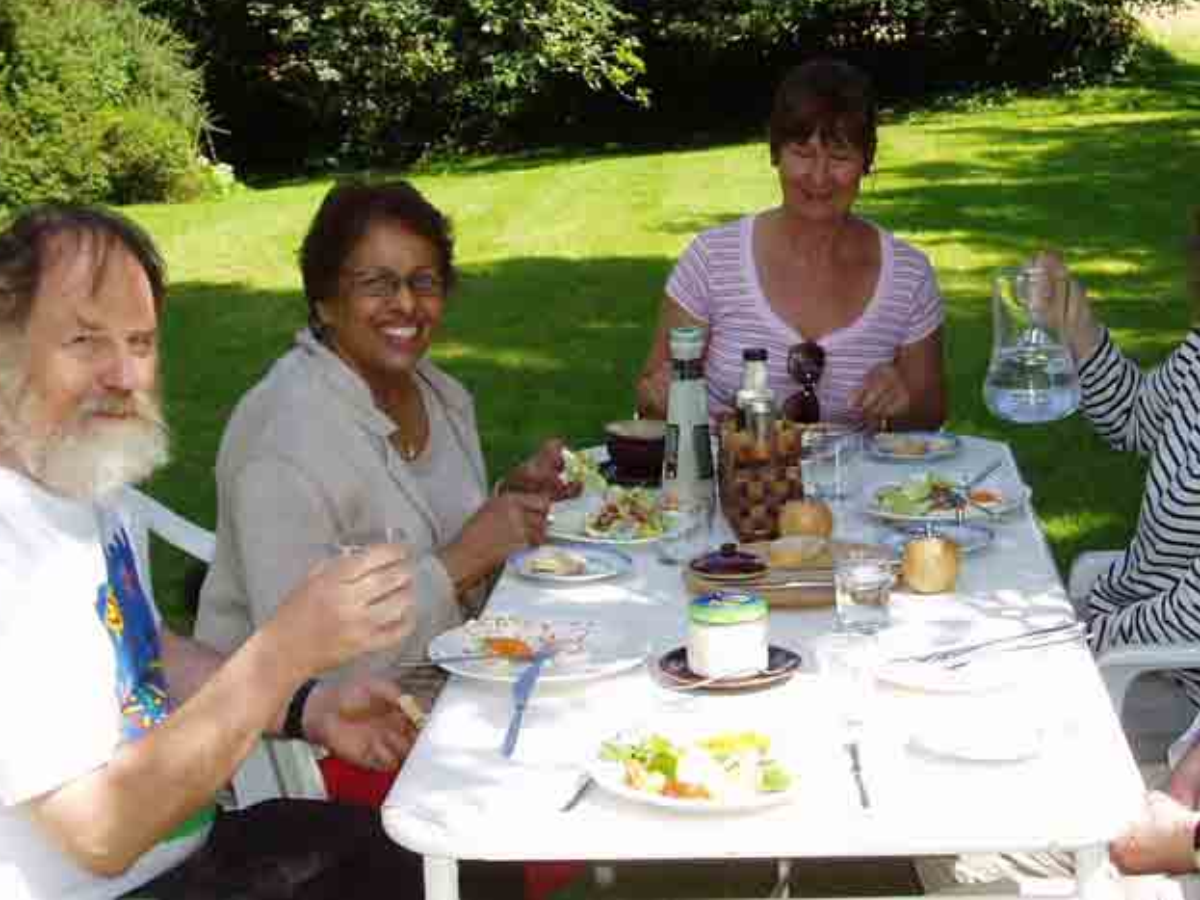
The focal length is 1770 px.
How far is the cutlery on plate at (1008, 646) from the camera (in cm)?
260.8
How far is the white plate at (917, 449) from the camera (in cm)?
395.5
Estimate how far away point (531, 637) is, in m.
2.609
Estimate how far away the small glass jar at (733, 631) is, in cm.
244.9
